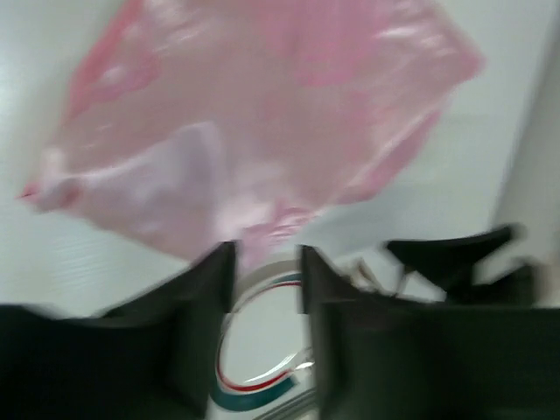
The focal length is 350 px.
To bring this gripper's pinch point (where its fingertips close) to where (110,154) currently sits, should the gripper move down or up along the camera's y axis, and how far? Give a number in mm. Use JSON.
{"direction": "up", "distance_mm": 60}

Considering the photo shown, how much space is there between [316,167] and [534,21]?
0.446m

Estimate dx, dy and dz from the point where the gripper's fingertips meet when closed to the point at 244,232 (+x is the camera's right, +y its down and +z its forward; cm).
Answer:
(-2.9, 0.2, 19.2)

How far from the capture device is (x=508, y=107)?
1.852 feet

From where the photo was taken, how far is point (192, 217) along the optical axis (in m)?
0.307

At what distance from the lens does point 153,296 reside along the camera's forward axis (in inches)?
3.47

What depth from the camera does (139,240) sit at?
0.287 metres

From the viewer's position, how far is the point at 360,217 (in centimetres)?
45.0

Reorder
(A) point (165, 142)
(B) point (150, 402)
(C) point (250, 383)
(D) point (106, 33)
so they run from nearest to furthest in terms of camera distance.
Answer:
(B) point (150, 402)
(D) point (106, 33)
(A) point (165, 142)
(C) point (250, 383)

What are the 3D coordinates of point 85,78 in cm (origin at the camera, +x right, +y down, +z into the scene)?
(-12.9, -8.9, 22.5)

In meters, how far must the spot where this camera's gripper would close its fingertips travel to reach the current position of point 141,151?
0.162

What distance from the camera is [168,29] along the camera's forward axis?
0.239 meters

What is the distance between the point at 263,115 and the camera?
0.995 ft

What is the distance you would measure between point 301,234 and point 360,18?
22.8 centimetres

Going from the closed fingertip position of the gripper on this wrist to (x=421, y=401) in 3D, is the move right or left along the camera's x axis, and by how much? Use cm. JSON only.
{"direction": "right", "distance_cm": 1.9}

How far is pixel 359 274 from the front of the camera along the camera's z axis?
495mm

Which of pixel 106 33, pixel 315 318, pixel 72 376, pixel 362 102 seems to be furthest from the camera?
pixel 362 102

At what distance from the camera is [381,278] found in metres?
0.536

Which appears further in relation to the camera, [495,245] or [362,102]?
[362,102]

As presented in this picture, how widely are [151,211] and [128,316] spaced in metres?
0.226

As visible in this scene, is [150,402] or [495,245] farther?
[495,245]

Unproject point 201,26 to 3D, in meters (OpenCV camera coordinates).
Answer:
(-0.057, -0.135, 0.248)

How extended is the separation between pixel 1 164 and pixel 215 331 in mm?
204

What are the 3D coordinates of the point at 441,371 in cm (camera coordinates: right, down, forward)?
(1.4, 1.4, 3.1)

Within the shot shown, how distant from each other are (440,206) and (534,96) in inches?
10.90

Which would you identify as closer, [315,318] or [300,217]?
[315,318]

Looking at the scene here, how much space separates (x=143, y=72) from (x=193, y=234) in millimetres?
141
